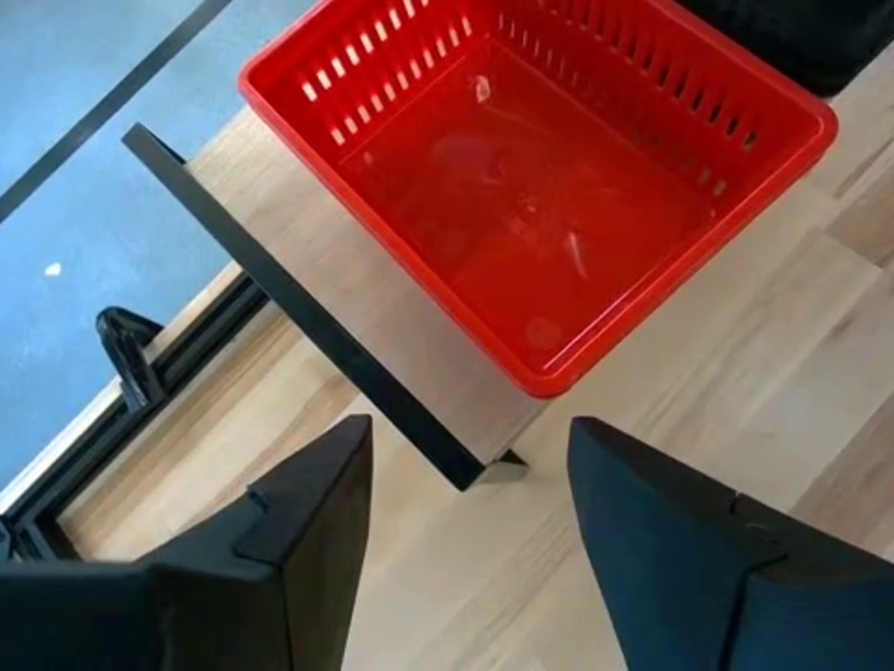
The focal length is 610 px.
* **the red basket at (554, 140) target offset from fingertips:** Right: 1.6 in, then up: 1.9 in, then forward: 6.1 in.
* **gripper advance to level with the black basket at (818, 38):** 4.1 in.
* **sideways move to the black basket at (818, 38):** Right: 4.2 in.
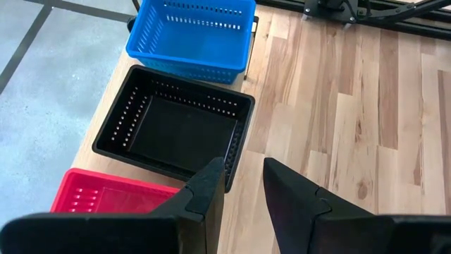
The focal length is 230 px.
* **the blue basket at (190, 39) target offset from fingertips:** Left: 2.7 in, then up: 2.6 in, then forward: 11.1 in.
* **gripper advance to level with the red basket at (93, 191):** 4.9 in.
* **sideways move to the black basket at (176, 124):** Left: 3.1 in.
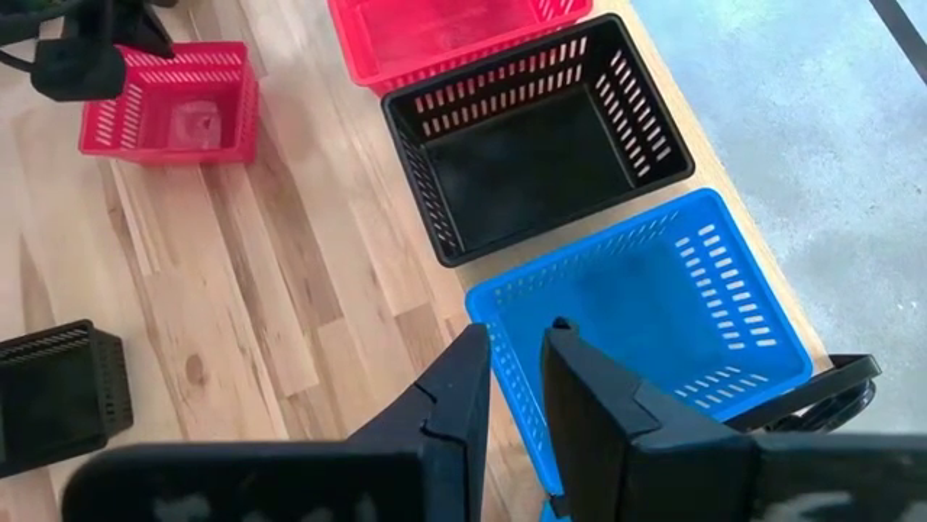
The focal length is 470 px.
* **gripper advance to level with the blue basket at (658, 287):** 7.3 in.
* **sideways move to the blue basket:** Right: 4.4 in.
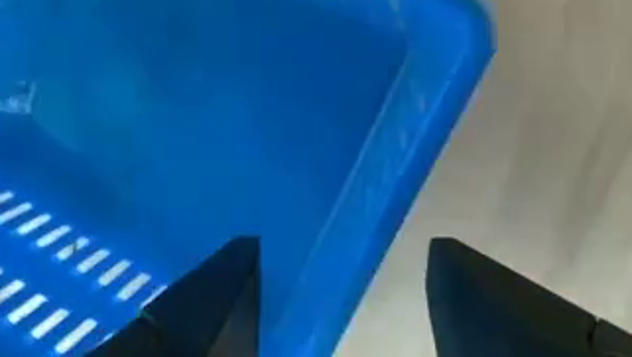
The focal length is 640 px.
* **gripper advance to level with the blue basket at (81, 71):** 3.4 in.
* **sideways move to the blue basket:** Left: 2.9 in.
